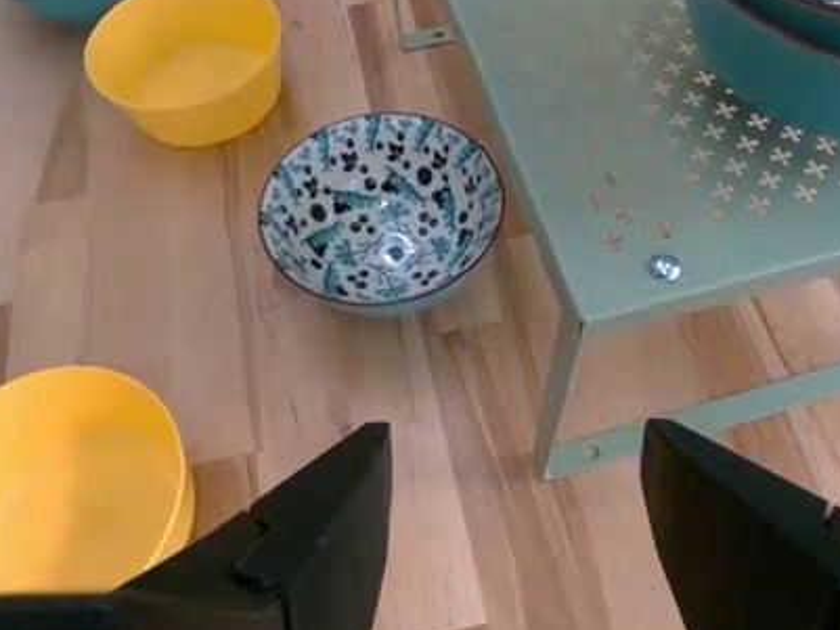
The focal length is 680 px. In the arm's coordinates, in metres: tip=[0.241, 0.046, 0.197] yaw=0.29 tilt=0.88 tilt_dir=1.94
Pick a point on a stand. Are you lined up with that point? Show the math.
Stand: pixel (658, 145)
Where the gripper would land if lowered vertically: (529, 616)
Error right in the image ≈ 0.048 m
Error up in the image ≈ 0.123 m
Image right, in the arm's axes = (cos(yaw), sin(yaw)) = (cos(0.29), sin(0.29)) = (0.958, 0.286)
Image up, in the arm's axes = (-sin(yaw), cos(yaw)) = (-0.286, 0.958)
Move = error right × image right + error up × image up = 0.048 × (0.958, 0.286) + 0.123 × (-0.286, 0.958) = (0.011, 0.132) m
New position = tip + move = (0.241, 0.046) + (0.011, 0.132) = (0.252, 0.178) m
Distance to move = √(0.011² + 0.132²) = 0.132 m
Lined up (within 0.02 m)? 0.132 ≥ 0.02, so no
